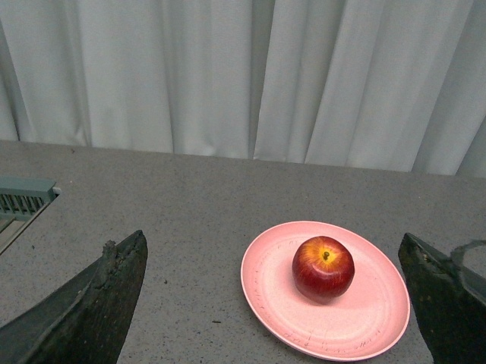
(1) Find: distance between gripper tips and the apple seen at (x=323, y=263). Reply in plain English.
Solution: The straight-line distance between the gripper tips and the apple seen at (x=323, y=263) is 30.1 centimeters.
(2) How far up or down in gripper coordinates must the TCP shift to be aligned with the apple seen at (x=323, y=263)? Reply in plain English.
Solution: The up/down move of the end effector in its own frame that lines it up with the apple seen at (x=323, y=263) is 20.6 centimeters down.
